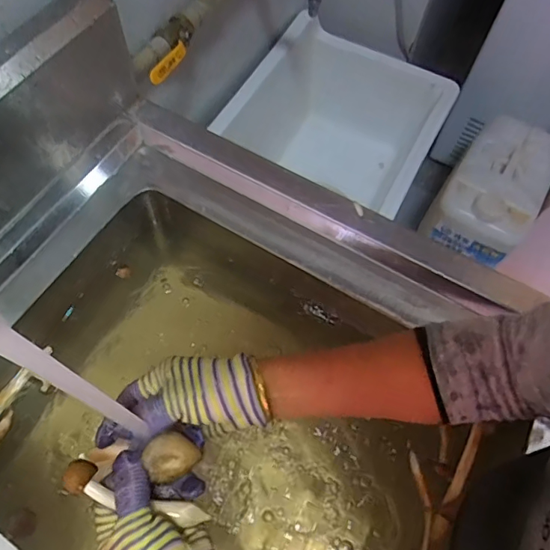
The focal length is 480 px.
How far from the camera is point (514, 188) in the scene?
1.078 m

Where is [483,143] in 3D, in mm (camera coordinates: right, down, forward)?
(477, -302, 1102)

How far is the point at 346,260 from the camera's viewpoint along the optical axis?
0.544 metres

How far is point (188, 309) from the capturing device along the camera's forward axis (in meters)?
0.596

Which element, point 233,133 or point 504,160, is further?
point 233,133

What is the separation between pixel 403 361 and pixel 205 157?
13.87 inches

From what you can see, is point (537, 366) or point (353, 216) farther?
point (353, 216)

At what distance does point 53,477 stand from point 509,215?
98.9 centimetres

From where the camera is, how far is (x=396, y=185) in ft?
4.517

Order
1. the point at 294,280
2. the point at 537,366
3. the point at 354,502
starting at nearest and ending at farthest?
the point at 537,366 < the point at 354,502 < the point at 294,280

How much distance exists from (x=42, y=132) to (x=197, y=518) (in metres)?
0.419

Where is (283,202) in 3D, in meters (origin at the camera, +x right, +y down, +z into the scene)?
(0.010, -0.086, 0.563)

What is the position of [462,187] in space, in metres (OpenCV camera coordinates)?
(0.417, -0.196, 1.079)

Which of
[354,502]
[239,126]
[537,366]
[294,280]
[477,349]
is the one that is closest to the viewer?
[537,366]

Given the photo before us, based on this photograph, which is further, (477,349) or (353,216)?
(353,216)

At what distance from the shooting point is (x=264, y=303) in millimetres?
638

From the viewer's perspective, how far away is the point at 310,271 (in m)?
0.542

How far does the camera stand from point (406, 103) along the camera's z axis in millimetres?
1133

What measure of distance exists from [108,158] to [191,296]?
0.661 ft

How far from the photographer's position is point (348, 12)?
131.1 centimetres

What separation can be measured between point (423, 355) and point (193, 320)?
30.5 cm

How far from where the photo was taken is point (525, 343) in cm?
32.9

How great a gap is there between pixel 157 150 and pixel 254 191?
14.0 cm
